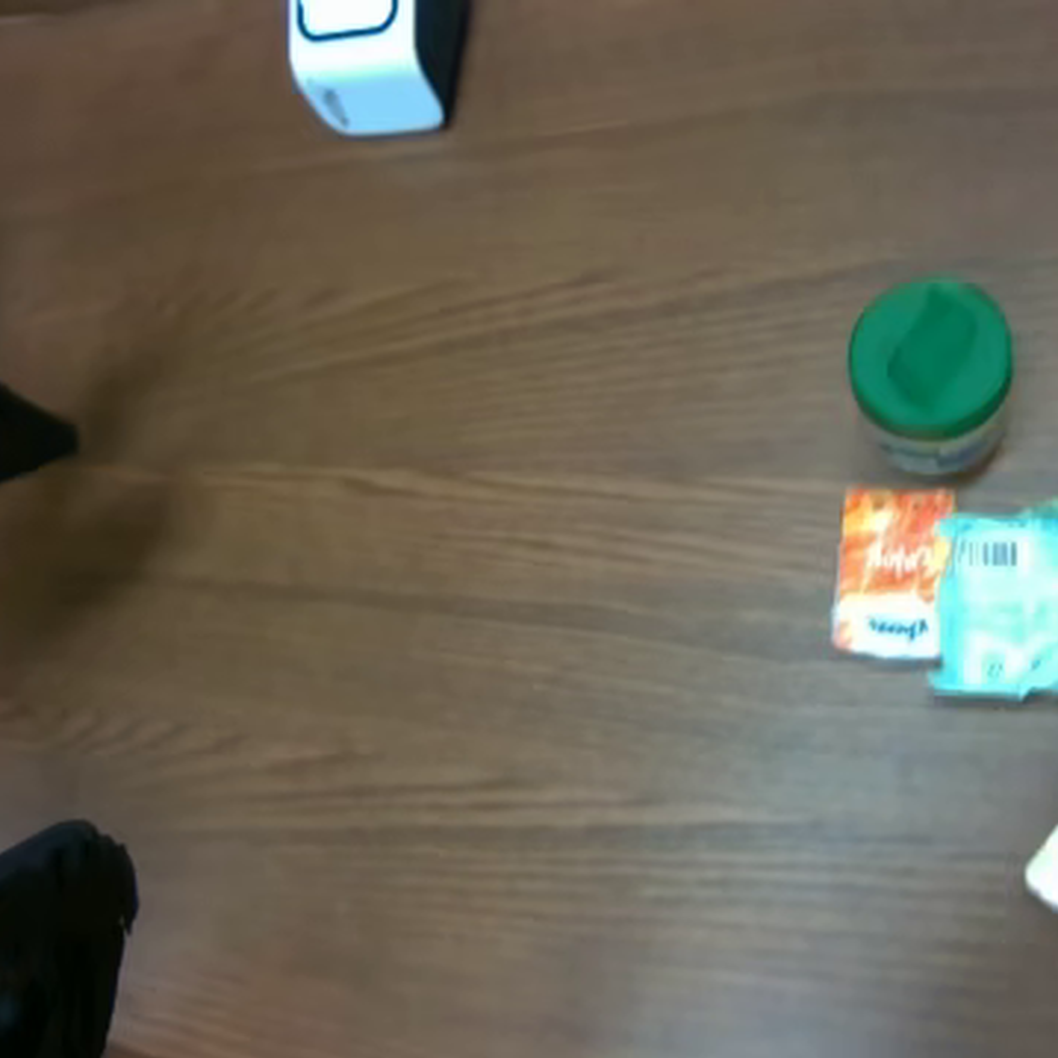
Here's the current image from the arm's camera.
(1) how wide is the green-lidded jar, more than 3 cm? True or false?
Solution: true
